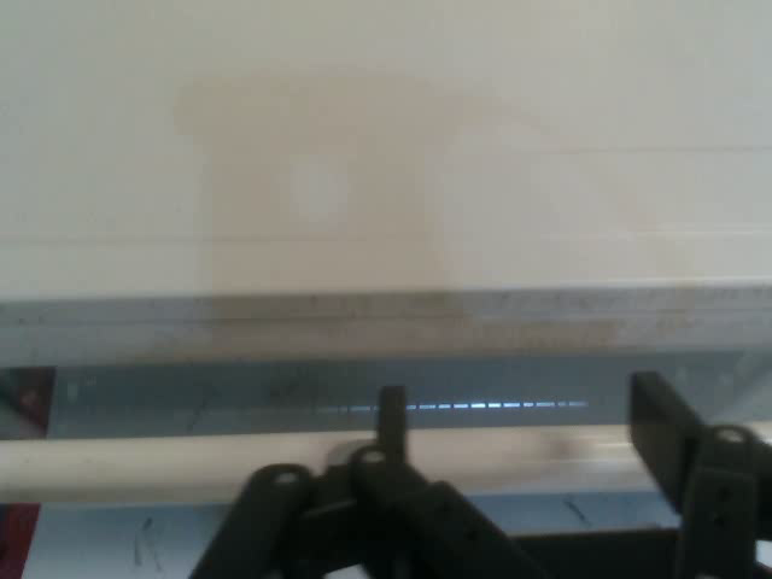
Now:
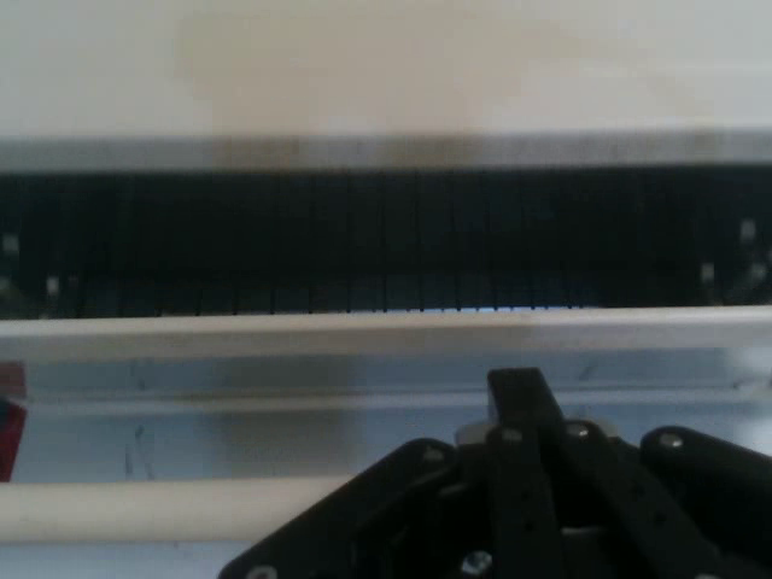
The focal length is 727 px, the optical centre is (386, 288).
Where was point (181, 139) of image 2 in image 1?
[216, 298]
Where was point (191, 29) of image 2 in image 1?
[224, 203]
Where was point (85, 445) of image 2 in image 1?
[97, 537]
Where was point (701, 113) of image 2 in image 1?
[651, 275]
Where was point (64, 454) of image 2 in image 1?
[77, 545]
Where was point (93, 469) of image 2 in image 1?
[105, 560]
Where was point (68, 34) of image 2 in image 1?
[120, 208]
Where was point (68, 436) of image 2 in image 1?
[81, 527]
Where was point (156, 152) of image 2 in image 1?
[194, 308]
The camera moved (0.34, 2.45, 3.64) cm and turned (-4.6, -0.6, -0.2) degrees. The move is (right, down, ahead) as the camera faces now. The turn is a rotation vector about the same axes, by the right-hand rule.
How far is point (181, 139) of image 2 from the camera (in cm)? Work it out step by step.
In image 1: (216, 298)
Lens distortion: small
Without the rotation = (216, 298) rotated by (4.6, 0.6, 0.2) degrees = (224, 239)
Disparity in y = 239 - 139 = 100 px
Pixels from centre = 239 - 288 = -49 px
Depth = (focal length * move down - pixels from centre * move ahead) / disparity = (727 * 2.45 - (-49) * 3.64) / 100 = (1781.15 - (-178.36)) / 100 = 1959.51 / 100 = 19.6 cm
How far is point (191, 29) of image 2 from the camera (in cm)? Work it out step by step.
In image 1: (224, 203)
Lens distortion: small
Without the rotation = (224, 203) rotated by (4.6, 0.6, 0.2) degrees = (230, 143)
Disparity in y = 143 - 29 = 114 px
Pixels from centre = 143 - 288 = -145 px
Depth = (focal length * move down - pixels from centre * move ahead) / disparity = (727 * 2.45 - (-145) * 3.64) / 114 = (1781.15 - (-527.8)) / 114 = 2308.95 / 114 = 20.3 cm
